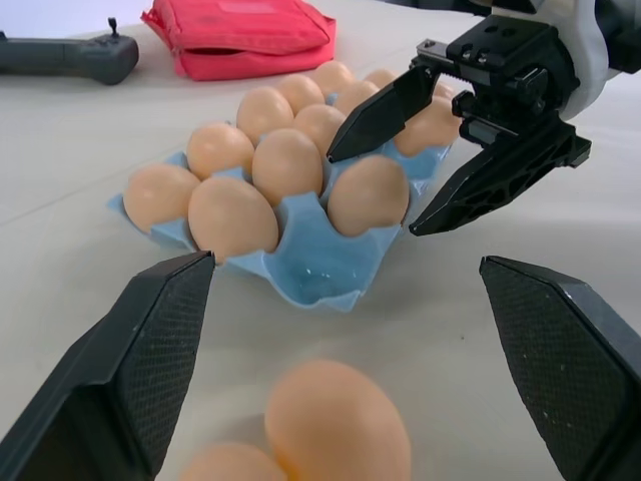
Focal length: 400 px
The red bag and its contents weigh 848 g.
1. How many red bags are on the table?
One red bag
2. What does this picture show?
A black robotic gripper is at a blue tray of brown eggs on a pale tabletop, with more eggs in the foreground and a red bag in the background.
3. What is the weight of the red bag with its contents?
848 g
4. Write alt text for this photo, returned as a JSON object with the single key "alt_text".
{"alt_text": "A black robot gripper reaching over brown eggs in a blue tray on a pale table, with a red bag behind."}
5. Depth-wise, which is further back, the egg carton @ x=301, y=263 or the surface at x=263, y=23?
the surface at x=263, y=23
